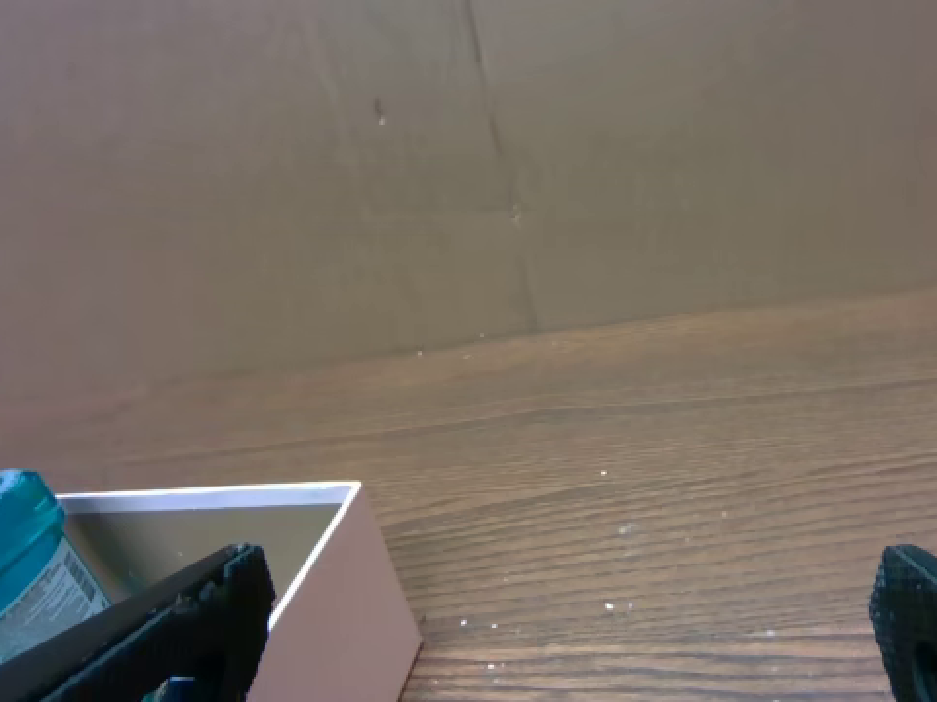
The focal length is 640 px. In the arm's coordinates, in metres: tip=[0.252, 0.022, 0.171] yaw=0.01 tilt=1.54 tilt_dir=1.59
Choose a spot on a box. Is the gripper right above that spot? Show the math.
Box: at (344, 584)
Where the gripper would land: below the picture
Offset right in the picture ≈ -0.109 m
Offset up in the picture ≈ 0.116 m
Picture right, in the arm's axes = (cos(yaw), sin(yaw)) = (cos(0.01), sin(0.01)) = (1.000, 0.010)
Picture up, in the arm's axes = (-sin(yaw), cos(yaw)) = (-0.010, 1.000)
Move = offset right * picture right + offset up * picture up = -0.109 * (1.000, 0.010) + 0.116 * (-0.010, 1.000) = (-0.110, 0.115) m
New position = tip + move = (0.252, 0.022) + (-0.110, 0.115) = (0.142, 0.137) m
Distance to move = sqrt((-0.110)^2 + 0.115^2) = 0.159 m
Lined up (within 0.02 m)? 0.159 >= 0.02, so no
